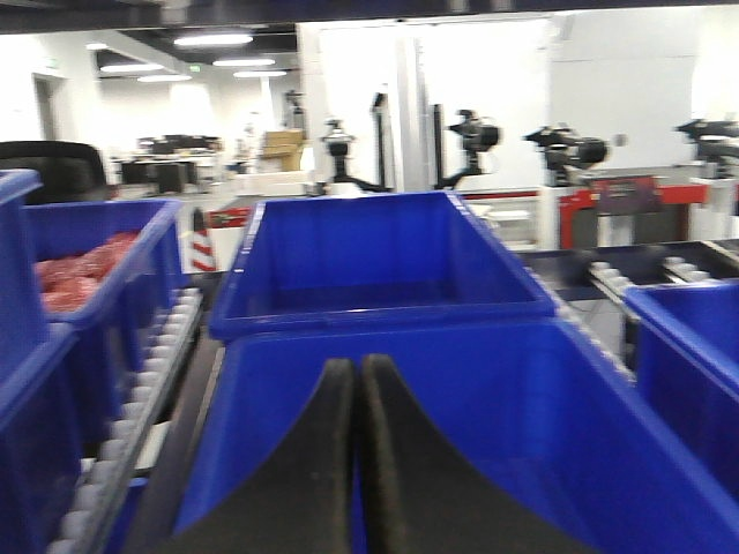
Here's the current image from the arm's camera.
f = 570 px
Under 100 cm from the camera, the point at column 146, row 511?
Yes.
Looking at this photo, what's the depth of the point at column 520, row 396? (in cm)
57.3 cm.
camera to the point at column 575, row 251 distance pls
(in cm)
110.2 cm.
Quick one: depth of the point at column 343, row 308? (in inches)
37.0 in.
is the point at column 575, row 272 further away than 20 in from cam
Yes.
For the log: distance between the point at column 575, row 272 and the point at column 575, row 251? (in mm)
48 mm.
